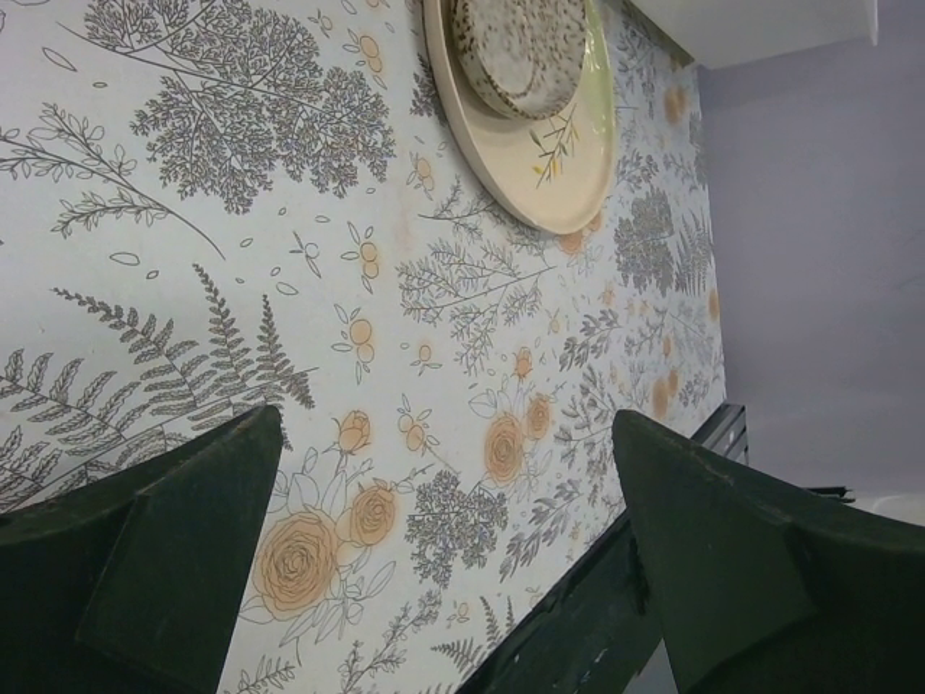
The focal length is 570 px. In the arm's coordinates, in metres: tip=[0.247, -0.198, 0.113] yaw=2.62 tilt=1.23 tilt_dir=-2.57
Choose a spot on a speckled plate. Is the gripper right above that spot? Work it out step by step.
Speckled plate: at (547, 169)
Going straight down, the gripper lands at: (244, 419)
Gap right in the image ~ 0.195 m
Gap up in the image ~ 0.160 m
Image right, in the arm's axes = (cos(yaw), sin(yaw)) = (cos(2.62), sin(2.62)) = (-0.867, 0.498)
Image up, in the arm's axes = (-sin(yaw), cos(yaw)) = (-0.498, -0.867)
Move = gap right * image right + gap up * image up = 0.195 * (-0.867, 0.498) + 0.160 * (-0.498, -0.867) = (-0.249, -0.042) m
New position = tip + move = (0.247, -0.198) + (-0.249, -0.042) = (-0.002, -0.240) m
Length of the move = sqrt((-0.249)**2 + (-0.042)**2) = 0.253 m
Lined up (within 0.02 m)? 0.253 >= 0.02, so no
